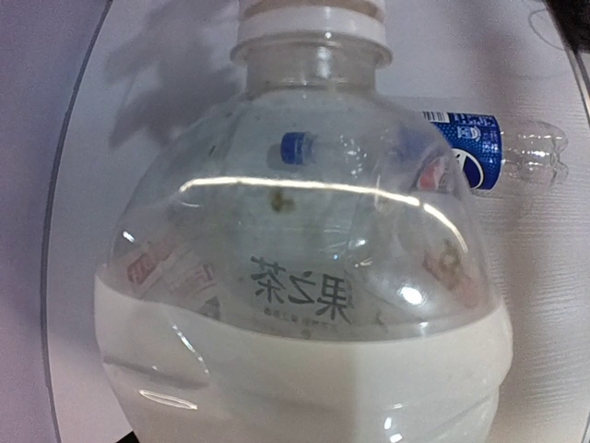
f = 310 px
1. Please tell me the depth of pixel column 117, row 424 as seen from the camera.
30.1 cm.
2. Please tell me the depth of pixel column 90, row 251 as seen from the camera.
34.6 cm.
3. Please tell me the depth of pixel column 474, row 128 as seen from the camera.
19.3 cm.
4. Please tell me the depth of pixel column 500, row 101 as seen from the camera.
24.4 cm.
